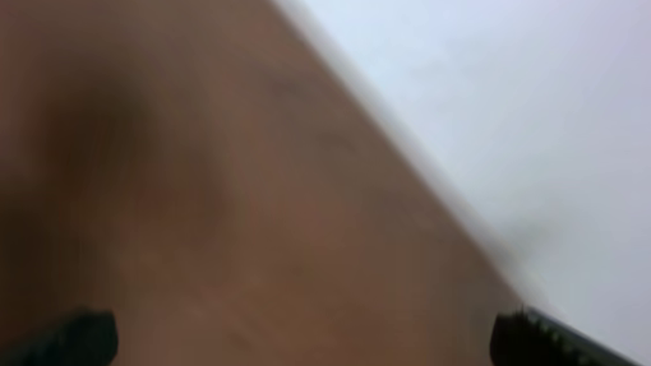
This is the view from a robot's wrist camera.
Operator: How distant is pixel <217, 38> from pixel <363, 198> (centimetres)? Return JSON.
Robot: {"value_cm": 23.7}
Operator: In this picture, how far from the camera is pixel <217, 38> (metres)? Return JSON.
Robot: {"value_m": 0.394}
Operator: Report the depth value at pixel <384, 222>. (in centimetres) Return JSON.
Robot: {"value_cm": 51.0}
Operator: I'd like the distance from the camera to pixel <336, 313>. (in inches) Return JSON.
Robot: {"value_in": 16.2}
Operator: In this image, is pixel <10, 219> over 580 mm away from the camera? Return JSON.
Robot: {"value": false}
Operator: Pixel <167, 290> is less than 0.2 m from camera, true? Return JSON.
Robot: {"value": false}
